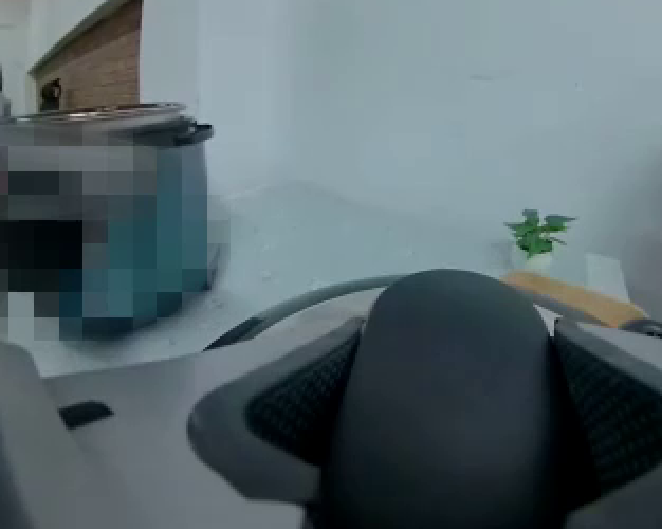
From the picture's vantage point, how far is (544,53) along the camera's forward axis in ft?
1.174

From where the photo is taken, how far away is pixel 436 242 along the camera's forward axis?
509mm

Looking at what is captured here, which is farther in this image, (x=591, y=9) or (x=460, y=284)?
(x=591, y=9)

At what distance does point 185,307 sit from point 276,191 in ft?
1.507

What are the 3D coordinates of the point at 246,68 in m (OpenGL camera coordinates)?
(-0.241, 0.456, -0.728)

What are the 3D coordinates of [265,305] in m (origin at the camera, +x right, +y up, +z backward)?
(-0.079, -0.050, -0.419)

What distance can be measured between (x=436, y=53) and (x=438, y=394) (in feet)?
1.937

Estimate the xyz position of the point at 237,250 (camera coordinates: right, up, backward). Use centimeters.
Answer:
(-14.8, 1.9, -54.6)

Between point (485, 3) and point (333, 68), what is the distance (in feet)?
1.204

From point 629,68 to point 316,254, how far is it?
1.949ft

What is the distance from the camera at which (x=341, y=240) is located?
1.814 feet

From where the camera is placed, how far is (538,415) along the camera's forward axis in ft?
0.284

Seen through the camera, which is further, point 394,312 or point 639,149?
point 639,149

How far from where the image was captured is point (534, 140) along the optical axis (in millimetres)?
439

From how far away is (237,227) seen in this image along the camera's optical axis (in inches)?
24.87

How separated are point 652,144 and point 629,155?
4.5 centimetres

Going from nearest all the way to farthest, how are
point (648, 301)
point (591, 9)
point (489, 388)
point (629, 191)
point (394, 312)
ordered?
point (489, 388)
point (394, 312)
point (591, 9)
point (629, 191)
point (648, 301)

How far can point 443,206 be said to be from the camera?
61.4cm

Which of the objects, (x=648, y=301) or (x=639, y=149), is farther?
(x=648, y=301)

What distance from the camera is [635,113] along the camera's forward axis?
304 millimetres

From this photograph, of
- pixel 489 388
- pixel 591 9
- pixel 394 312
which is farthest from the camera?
pixel 591 9

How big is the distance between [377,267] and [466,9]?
476 millimetres

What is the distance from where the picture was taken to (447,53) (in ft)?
1.532
